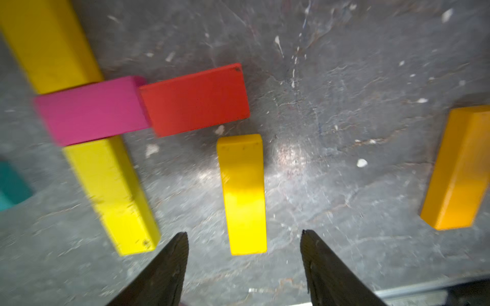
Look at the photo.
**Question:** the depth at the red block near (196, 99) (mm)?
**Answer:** About 99 millimetres.

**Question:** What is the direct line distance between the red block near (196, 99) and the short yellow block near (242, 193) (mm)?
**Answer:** About 66 millimetres.

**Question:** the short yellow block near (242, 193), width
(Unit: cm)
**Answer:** About 2.9 centimetres.

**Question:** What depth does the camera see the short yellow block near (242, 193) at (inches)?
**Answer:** About 4.8 inches.

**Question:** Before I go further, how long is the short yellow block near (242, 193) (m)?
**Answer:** About 0.090 metres.

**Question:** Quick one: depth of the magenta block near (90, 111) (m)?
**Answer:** About 0.099 metres.

